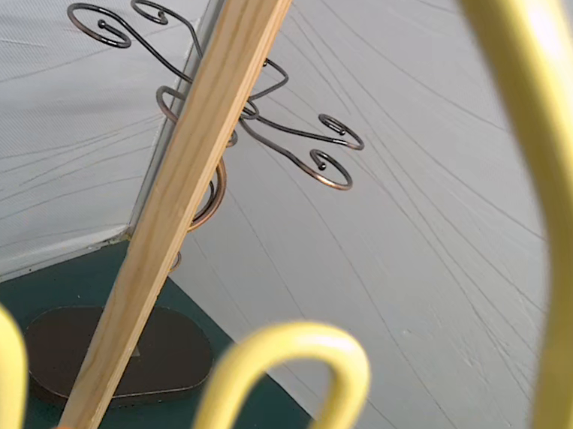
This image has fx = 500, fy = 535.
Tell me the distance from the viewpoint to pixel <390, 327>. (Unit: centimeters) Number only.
60.3
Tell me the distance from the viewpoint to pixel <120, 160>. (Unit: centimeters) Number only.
64.0
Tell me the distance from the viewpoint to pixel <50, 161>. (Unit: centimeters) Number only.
54.5
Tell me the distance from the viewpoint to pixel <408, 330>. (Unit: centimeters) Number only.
59.4
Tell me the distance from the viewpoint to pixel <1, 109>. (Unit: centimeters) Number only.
46.0
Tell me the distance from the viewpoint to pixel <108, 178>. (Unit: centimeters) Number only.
64.1
